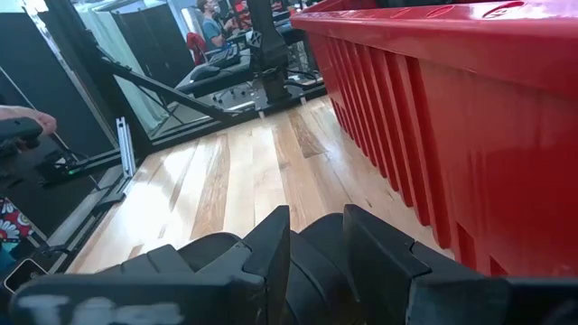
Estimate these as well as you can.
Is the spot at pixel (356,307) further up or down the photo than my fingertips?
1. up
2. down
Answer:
2.
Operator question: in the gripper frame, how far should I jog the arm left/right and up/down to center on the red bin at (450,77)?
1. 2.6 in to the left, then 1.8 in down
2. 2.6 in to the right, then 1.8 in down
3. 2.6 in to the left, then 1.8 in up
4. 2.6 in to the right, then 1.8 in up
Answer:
4.
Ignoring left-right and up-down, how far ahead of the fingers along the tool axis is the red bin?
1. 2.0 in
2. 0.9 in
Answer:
1.
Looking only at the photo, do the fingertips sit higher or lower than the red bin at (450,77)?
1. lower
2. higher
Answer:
1.
